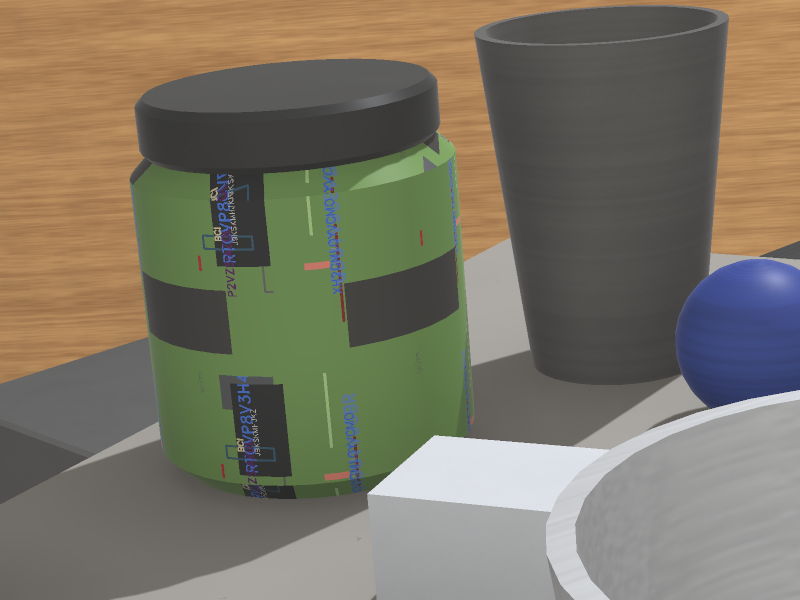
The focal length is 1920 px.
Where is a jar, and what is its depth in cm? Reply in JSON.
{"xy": [301, 274], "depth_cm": 45.6}
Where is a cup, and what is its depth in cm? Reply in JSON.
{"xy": [607, 177], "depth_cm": 51.8}
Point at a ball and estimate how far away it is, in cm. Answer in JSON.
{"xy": [741, 333], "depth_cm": 48.1}
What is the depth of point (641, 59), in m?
0.507
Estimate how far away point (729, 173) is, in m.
2.711
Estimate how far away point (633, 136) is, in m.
0.514
